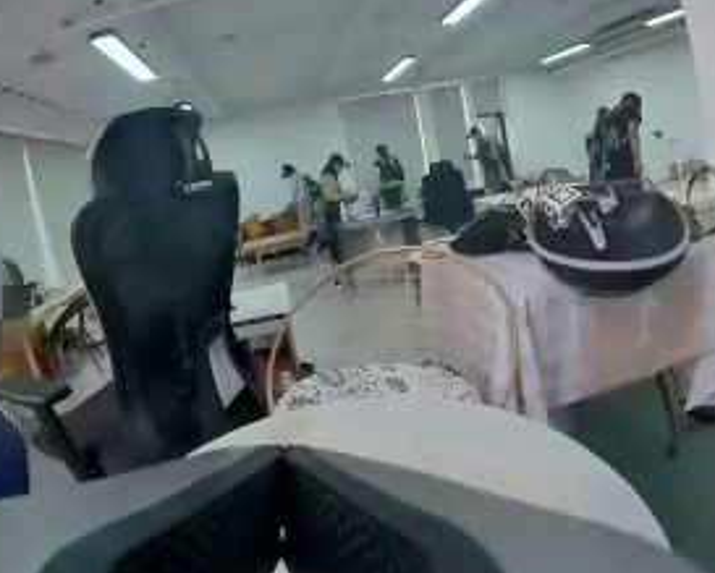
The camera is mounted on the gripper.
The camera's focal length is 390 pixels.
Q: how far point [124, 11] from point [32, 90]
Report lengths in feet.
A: 6.8 feet
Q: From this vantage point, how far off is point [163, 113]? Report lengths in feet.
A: 2.2 feet
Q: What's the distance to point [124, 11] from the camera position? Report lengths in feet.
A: 6.9 feet
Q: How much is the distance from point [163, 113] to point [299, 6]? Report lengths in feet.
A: 10.8 feet
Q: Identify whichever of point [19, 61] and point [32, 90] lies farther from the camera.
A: point [32, 90]
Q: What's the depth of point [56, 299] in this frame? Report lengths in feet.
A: 9.1 feet
